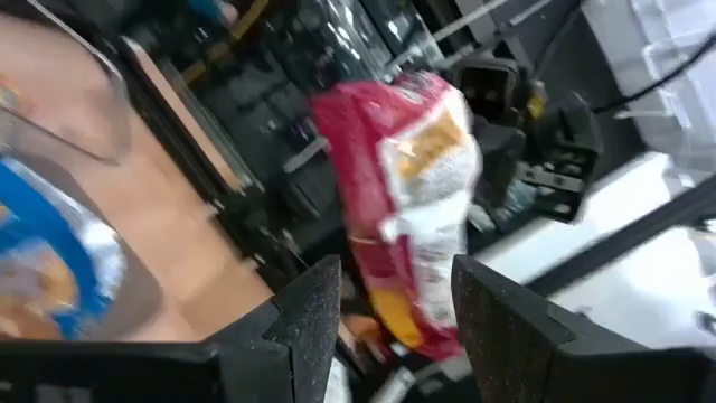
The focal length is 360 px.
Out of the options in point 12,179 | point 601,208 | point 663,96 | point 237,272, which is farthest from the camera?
point 601,208

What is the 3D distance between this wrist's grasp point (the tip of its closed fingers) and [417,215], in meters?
0.03

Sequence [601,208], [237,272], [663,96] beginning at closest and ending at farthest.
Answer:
1. [237,272]
2. [663,96]
3. [601,208]

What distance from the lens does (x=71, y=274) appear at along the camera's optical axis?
19.3 cm

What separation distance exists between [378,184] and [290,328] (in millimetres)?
72

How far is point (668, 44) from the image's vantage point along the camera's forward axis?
2.36m

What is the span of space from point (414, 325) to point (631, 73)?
346.6 centimetres

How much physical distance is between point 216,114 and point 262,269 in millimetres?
3044

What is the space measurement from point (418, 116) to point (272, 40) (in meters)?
3.32

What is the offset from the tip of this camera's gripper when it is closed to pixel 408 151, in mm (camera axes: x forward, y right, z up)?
(18, 7, 38)

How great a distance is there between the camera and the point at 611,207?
308.5cm

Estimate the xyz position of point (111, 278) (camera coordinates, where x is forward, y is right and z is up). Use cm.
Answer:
(20.5, -14.3, -4.2)

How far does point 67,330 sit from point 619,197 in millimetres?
3743

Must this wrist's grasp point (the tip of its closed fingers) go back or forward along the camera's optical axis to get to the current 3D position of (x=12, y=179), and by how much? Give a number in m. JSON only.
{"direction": "forward", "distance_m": 0.076}

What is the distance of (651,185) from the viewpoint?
3.03m

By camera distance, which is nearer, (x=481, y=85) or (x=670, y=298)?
(x=481, y=85)

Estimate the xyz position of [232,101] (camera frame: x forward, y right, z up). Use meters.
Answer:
(3.244, -1.159, 0.931)

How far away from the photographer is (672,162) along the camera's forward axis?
2.97m

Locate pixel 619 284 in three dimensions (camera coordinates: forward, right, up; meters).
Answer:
(2.752, 1.983, -0.615)

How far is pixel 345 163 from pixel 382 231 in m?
0.03

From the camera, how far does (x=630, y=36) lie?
2.54 meters

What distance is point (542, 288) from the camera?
1.980 feet

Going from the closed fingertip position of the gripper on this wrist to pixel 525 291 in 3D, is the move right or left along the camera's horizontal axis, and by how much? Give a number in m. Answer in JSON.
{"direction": "right", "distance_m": 0.026}

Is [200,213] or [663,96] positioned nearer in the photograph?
[200,213]

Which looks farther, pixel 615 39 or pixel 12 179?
pixel 615 39

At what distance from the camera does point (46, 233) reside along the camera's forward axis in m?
0.19

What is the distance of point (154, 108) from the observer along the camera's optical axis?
58.0 cm
